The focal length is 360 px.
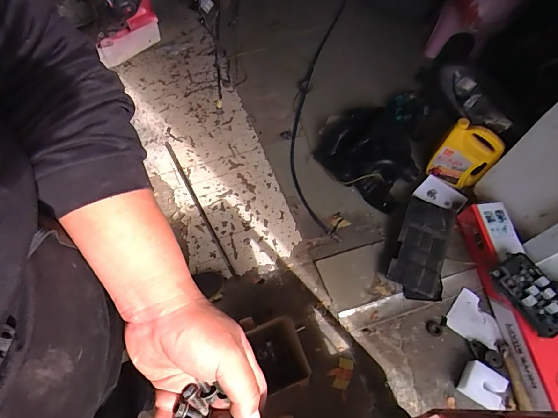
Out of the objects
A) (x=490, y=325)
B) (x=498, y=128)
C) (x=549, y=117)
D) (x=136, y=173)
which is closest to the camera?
(x=136, y=173)

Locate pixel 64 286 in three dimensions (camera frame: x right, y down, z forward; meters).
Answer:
(-0.168, 0.061, 0.263)

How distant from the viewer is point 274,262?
138.6cm

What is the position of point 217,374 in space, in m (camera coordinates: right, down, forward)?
(-0.048, 0.129, 0.274)

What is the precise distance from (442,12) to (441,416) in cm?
188.9

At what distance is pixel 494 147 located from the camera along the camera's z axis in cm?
142.0

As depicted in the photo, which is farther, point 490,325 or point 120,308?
point 490,325

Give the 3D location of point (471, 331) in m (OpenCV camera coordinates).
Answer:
(0.663, 0.428, 1.318)

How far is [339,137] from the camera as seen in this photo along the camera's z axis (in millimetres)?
1540

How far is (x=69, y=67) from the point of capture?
276 millimetres

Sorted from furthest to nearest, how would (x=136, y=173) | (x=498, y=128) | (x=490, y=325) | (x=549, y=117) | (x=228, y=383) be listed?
(x=498, y=128) > (x=490, y=325) > (x=549, y=117) > (x=136, y=173) > (x=228, y=383)

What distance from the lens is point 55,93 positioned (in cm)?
26.7

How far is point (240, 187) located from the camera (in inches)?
60.20

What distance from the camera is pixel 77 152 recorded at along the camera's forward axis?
27.7 centimetres

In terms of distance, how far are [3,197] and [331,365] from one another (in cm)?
120.4

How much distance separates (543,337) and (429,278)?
349 mm

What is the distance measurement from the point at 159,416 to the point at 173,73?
177.7 centimetres

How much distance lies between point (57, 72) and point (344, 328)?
1237 mm

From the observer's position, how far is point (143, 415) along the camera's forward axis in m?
1.097

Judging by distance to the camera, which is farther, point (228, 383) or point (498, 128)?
point (498, 128)

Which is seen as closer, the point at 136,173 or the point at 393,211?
the point at 136,173

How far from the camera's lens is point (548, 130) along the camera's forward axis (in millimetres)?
1224

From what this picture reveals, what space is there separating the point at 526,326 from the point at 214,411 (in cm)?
125.4
